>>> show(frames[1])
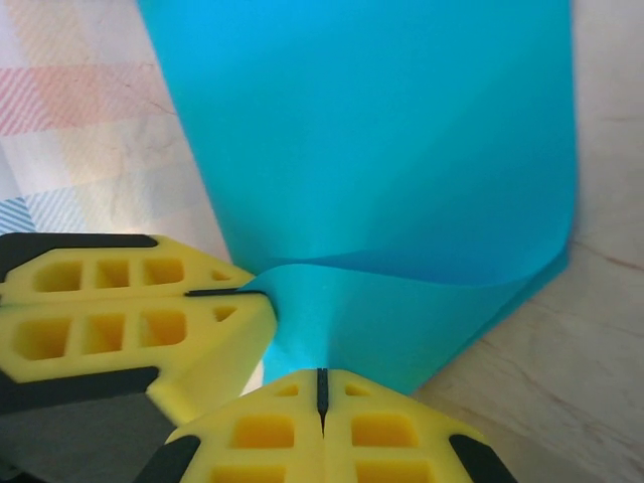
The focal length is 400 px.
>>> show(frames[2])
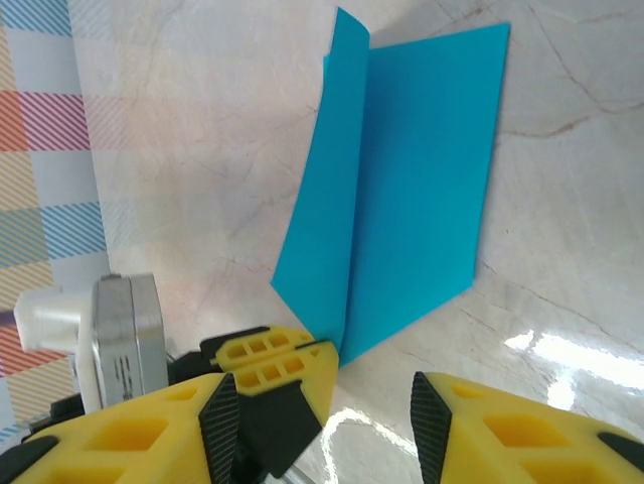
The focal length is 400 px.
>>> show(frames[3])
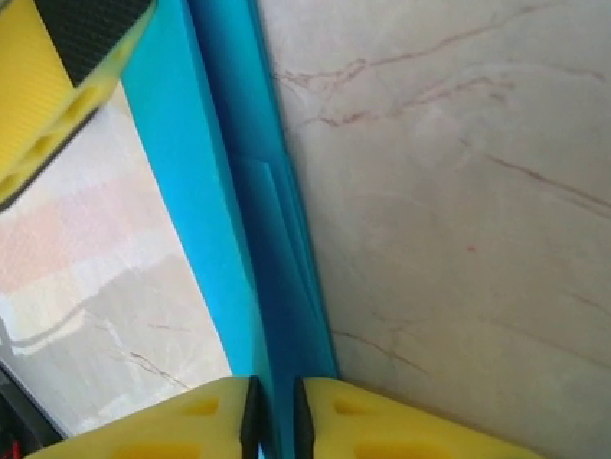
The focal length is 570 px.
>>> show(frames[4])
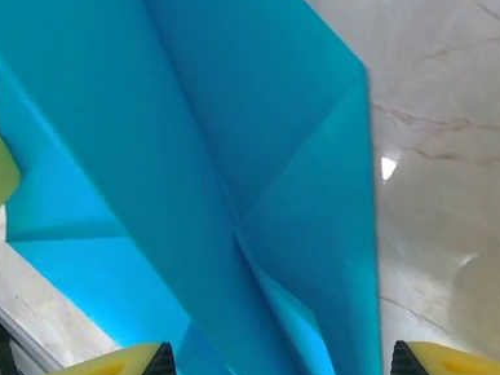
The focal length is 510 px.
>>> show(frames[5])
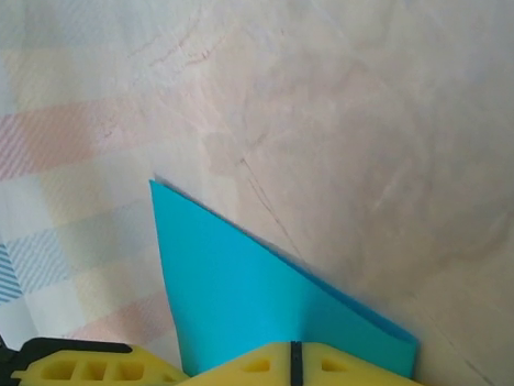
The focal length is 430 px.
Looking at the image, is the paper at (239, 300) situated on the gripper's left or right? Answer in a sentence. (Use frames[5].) To reach the paper at (239, 300), the hand has to go left.
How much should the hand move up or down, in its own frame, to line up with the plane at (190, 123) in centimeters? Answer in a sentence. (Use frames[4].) The end-effector-frame vertical offset from the gripper line to the plane at (190, 123) comes out to 3.1 cm up.
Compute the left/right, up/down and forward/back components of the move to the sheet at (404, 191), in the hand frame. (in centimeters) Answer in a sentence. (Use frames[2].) To touch the sheet at (404, 191), the robot must shift its gripper 3.8 cm right, 1.4 cm up and 10.5 cm forward.
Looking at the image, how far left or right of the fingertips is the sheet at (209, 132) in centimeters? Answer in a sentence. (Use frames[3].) The lateral shift required before the jaws line up with the sheet at (209, 132) is 1.1 cm left.
